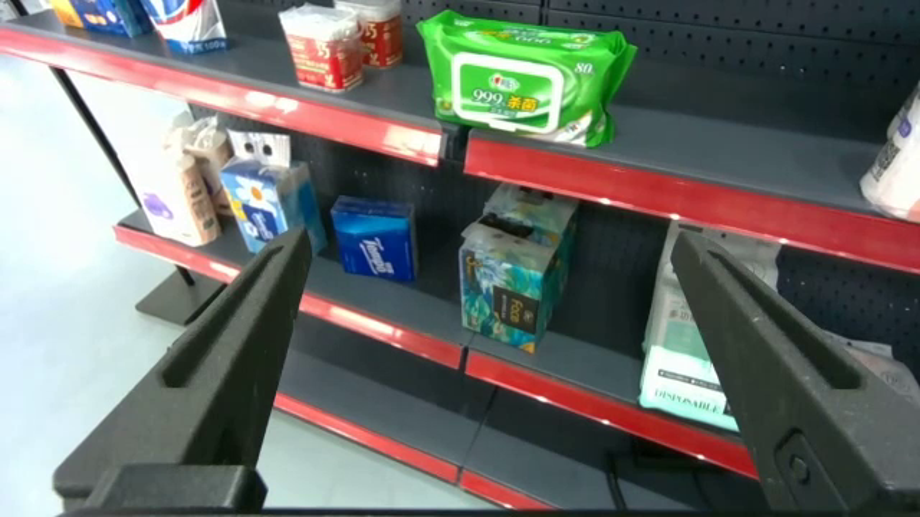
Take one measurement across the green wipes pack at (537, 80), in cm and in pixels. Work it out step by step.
Physical span ≈ 18.6 cm
Endpoints: (430, 67), (616, 91)
Apparent span = √((616 - 430)² + (91 - 67)²) = 188 px
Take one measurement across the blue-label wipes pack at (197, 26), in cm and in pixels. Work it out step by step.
Physical span ≈ 9.9 cm
Endpoints: (155, 26), (223, 26)
Apparent span = 223 - 155 = 68 px
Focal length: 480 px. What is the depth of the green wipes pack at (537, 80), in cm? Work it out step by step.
Depth = focal length × physical span / apparent span = 480 × 18.6 / 188 = 47.5 cm
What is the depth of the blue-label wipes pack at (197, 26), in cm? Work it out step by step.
Depth = focal length × physical span / apparent span = 480 × 9.9 / 68 = 69.9 cm
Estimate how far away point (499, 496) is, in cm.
96.7
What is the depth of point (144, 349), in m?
1.353
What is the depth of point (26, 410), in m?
1.209
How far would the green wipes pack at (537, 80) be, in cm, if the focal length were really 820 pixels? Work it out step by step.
Depth = focal length × physical span / apparent span = 820 × 18.6 / 188 = 81.1 cm
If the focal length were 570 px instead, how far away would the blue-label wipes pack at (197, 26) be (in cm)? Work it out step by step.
Depth = focal length × physical span / apparent span = 570 × 9.9 / 68 = 83.0 cm
